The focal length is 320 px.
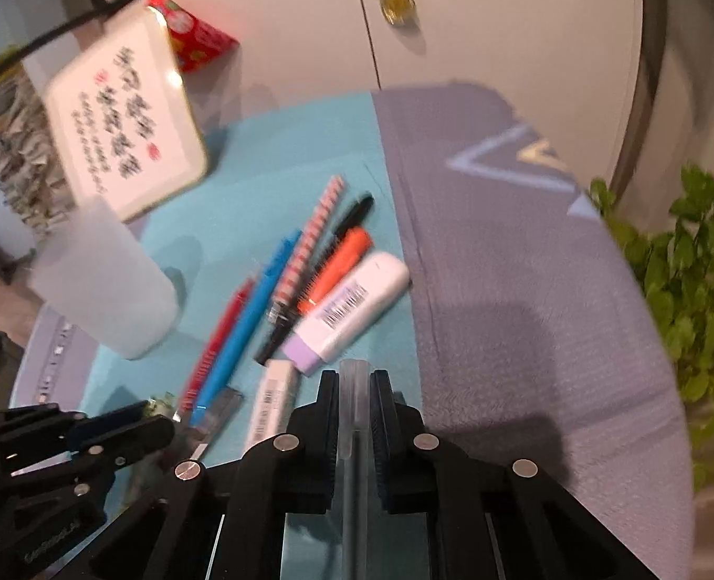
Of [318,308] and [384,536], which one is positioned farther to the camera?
[318,308]

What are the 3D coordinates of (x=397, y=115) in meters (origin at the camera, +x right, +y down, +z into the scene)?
(0.044, -0.189, 0.314)

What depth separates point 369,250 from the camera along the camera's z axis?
20.3 centimetres

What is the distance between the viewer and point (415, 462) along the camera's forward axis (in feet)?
0.24

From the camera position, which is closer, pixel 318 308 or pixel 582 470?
pixel 582 470

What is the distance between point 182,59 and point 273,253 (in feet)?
1.55

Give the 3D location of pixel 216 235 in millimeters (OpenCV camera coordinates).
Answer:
(-116, -45, 248)

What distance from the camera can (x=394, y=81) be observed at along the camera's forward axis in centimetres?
49.4

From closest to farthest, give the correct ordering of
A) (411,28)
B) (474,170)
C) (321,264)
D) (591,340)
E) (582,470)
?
(582,470) < (591,340) < (321,264) < (474,170) < (411,28)

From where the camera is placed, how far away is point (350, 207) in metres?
0.22

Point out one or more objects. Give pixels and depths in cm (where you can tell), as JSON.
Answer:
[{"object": "white sign", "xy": [130, 116], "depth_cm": 25.8}, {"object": "red box", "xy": [193, 35]}, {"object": "clear pen", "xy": [355, 442]}, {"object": "leafy green plant", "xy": [713, 295]}]

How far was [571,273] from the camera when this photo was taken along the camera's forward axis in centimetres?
16.4

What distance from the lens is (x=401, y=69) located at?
0.47 metres

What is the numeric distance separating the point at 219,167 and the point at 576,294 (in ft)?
1.17

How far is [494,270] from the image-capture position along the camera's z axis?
0.18 metres

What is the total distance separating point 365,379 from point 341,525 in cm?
6.9

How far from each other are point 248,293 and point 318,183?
0.377 ft

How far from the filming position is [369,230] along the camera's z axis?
214 mm
